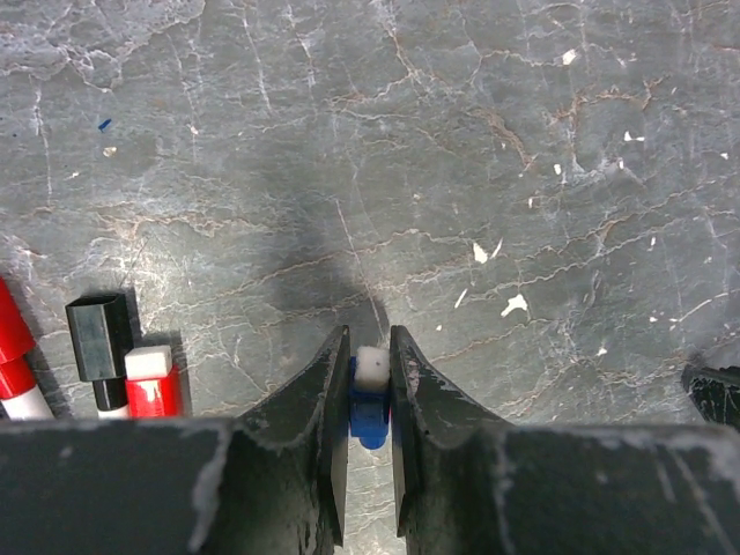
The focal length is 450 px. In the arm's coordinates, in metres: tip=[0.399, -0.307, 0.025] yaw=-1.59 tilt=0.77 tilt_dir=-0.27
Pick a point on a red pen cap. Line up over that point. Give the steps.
Red pen cap: pixel (12, 328)
Spot straight below the gripper: (370, 335)
Error right in the picture ≈ -0.103 m
Error up in the picture ≈ 0.008 m
Picture right, in the arm's axes = (cos(yaw), sin(yaw)) = (cos(-1.59), sin(-1.59)) = (-0.019, -1.000)
Picture up, in the arm's axes = (-sin(yaw), cos(yaw)) = (1.000, -0.019)
Move = error right × picture right + error up × picture up = -0.103 × (-0.019, -1.000) + 0.008 × (1.000, -0.019) = (0.010, 0.103) m
New position = tip + move = (0.399, -0.307) + (0.010, 0.103) = (0.409, -0.204) m
Length of the move = √(0.010² + 0.103²) = 0.103 m
Lined up already (within 0.02 m)? 0.103 ≥ 0.02, so no
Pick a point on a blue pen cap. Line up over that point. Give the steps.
Blue pen cap: pixel (368, 420)
Spot straight below the gripper: (370, 335)
Error right in the picture ≈ -0.005 m
Error up in the picture ≈ -0.022 m
Picture right, in the arm's axes = (cos(yaw), sin(yaw)) = (cos(-1.59), sin(-1.59)) = (-0.019, -1.000)
Picture up, in the arm's axes = (-sin(yaw), cos(yaw)) = (1.000, -0.019)
Move = error right × picture right + error up × picture up = -0.005 × (-0.019, -1.000) + (-0.022) × (1.000, -0.019) = (-0.022, 0.005) m
New position = tip + move = (0.399, -0.307) + (-0.022, 0.005) = (0.377, -0.302) m
Length of the move = √((-0.022)² + 0.005²) = 0.023 m
Lined up already (within 0.02 m)? 0.023 ≥ 0.02, so no
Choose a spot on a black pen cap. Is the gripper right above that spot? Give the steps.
Black pen cap: pixel (98, 333)
Spot straight below the gripper: (370, 335)
Error right in the picture ≈ -0.080 m
Error up in the picture ≈ 0.006 m
Picture right, in the arm's axes = (cos(yaw), sin(yaw)) = (cos(-1.59), sin(-1.59)) = (-0.019, -1.000)
Picture up, in the arm's axes = (-sin(yaw), cos(yaw)) = (1.000, -0.019)
Move = error right × picture right + error up × picture up = -0.080 × (-0.019, -1.000) + 0.006 × (1.000, -0.019) = (0.008, 0.080) m
New position = tip + move = (0.399, -0.307) + (0.008, 0.080) = (0.407, -0.227) m
Length of the move = √(0.008² + 0.080²) = 0.080 m
Lined up (within 0.02 m)? 0.080 ≥ 0.02, so no
